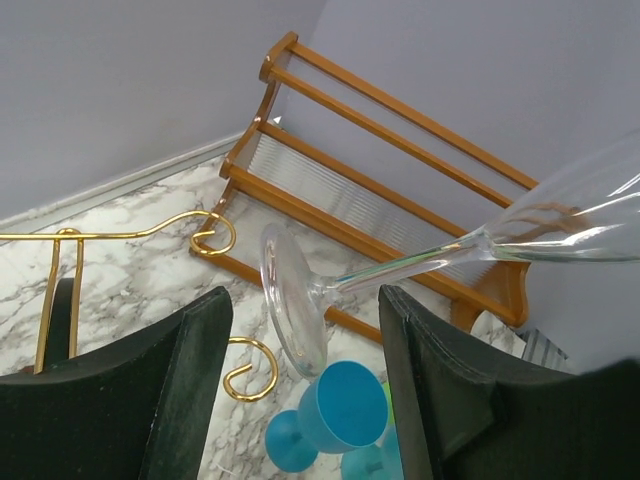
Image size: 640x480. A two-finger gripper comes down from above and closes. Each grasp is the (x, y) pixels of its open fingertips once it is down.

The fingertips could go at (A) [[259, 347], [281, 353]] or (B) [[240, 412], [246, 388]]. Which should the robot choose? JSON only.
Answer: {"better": "B", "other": "finger_hits_object"}

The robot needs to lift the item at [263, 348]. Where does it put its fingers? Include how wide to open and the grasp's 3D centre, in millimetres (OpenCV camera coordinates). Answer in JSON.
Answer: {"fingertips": [[256, 371], [279, 376]], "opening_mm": 33, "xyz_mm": [-76, 176, 534]}

